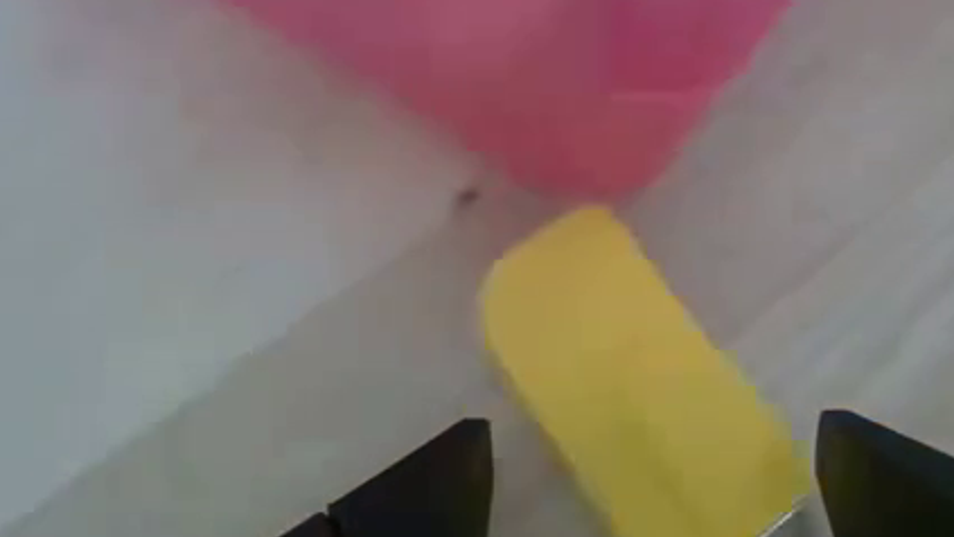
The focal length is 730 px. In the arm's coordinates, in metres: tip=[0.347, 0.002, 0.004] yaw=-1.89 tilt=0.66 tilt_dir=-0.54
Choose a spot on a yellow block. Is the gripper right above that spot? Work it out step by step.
Yellow block: at (668, 432)
Spot straight below the gripper: (637, 444)
Offset right in the image ~ 0.005 m
Offset up in the image ~ 0.002 m
Image right, in the arm's axes = (cos(yaw), sin(yaw)) = (cos(-1.89), sin(-1.89)) = (-0.314, -0.949)
Image up, in the arm's axes = (-sin(yaw), cos(yaw)) = (0.949, -0.314)
Move = offset right * image right + offset up * image up = 0.005 * (-0.314, -0.949) + 0.002 * (0.949, -0.314) = (0.000, -0.005) m
Goal = tip + move = (0.347, 0.002) + (0.000, -0.005) = (0.347, -0.003) m
Length of the move = sqrt(0.000**2 + (-0.005)**2) = 0.005 m
Lined up (within 0.02 m)? 0.005 < 0.02, so yes
